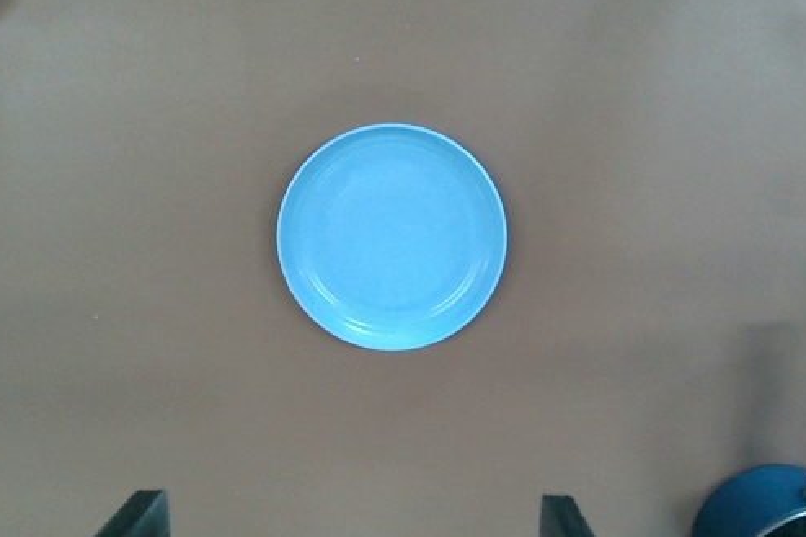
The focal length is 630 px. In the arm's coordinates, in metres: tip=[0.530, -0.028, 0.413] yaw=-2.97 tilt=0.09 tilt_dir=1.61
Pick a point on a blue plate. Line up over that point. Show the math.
Blue plate: pixel (392, 224)
Where the gripper would land: (390, 250)
Gap right in the image: about 0.002 m
Gap up in the image: about 0.024 m
Image right, in the arm's axes = (cos(yaw), sin(yaw)) = (cos(-2.97), sin(-2.97)) = (-0.985, -0.171)
Image up, in the arm's axes = (-sin(yaw), cos(yaw)) = (0.171, -0.985)
Move = gap right * image right + gap up * image up = 0.002 * (-0.985, -0.171) + 0.024 * (0.171, -0.985) = (0.002, -0.024) m
Target = tip + move = (0.530, -0.028) + (0.002, -0.024) = (0.532, -0.052) m
Distance to move = sqrt(0.002^2 + (-0.024)^2) = 0.024 m
Lined up to begin with (within 0.02 m)? 0.024 >= 0.02, so no
